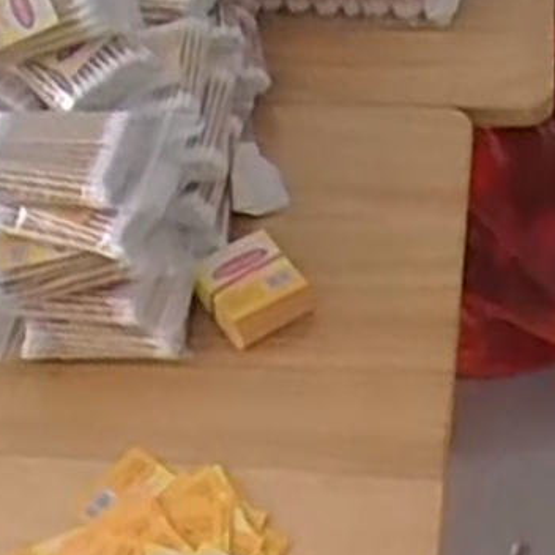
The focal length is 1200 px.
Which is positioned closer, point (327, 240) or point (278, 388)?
point (278, 388)

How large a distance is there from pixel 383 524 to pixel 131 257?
0.153 metres

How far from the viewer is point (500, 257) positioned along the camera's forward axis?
1.122 meters

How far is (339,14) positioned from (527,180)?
44.0 centimetres

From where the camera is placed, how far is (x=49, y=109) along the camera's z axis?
0.574 m

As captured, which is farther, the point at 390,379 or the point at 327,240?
the point at 327,240

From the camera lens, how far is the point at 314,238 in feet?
1.943

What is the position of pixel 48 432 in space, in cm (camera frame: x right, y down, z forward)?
(-10.0, 6.7, 53.4)

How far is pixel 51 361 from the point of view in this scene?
0.556 meters

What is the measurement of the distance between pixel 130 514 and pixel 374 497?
0.327 feet

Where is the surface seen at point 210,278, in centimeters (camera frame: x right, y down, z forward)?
(-3.1, 0.0, 56.3)

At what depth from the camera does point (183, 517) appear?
19.42 inches

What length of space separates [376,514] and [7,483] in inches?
6.23

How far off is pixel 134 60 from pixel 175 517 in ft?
0.716

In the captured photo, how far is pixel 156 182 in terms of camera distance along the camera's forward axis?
525 millimetres

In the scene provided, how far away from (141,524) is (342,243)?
6.82 inches

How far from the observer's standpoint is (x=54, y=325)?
0.551m

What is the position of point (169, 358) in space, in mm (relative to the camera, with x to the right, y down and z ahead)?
(-48, 36, 545)

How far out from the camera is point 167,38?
0.600 m

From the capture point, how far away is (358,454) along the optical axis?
0.508m
